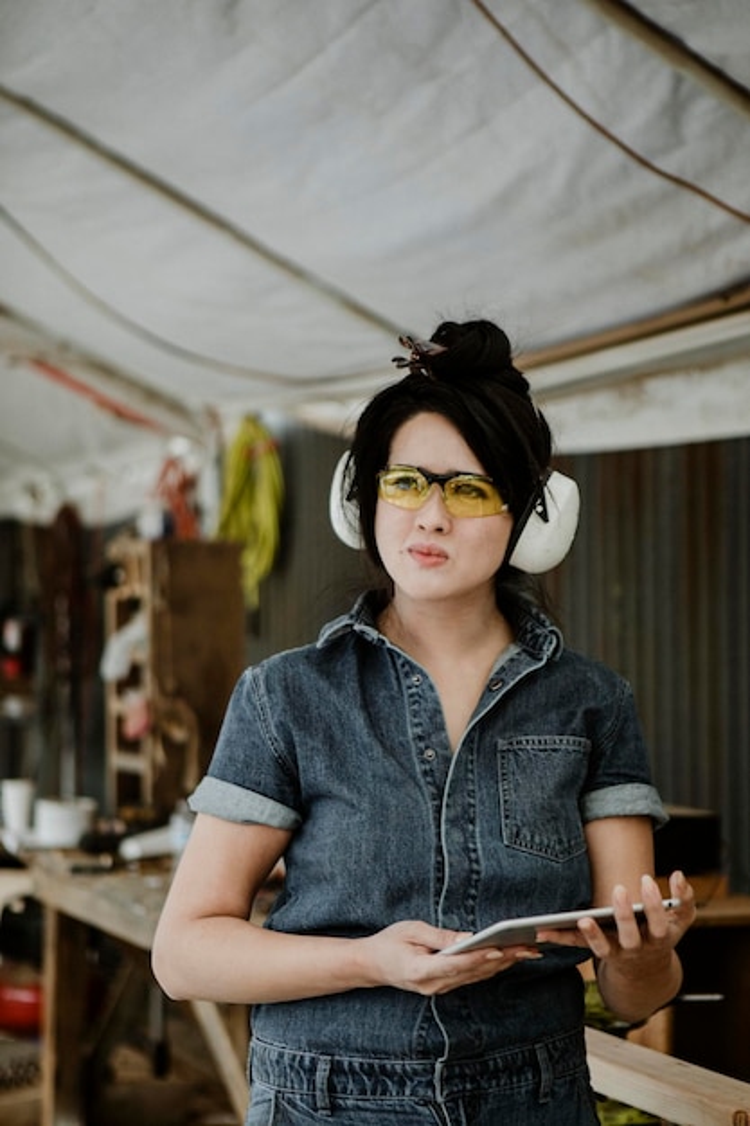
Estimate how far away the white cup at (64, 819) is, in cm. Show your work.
Edge pixels: (34, 821), (93, 821)
Actual span: about 19.6 cm
Span in the image = 93 - 34 = 59 px
Focal length: about 1490 px
Depth = focal length * actual span / span in the image = 1490 * 19.6 / 59 = 495.0 cm
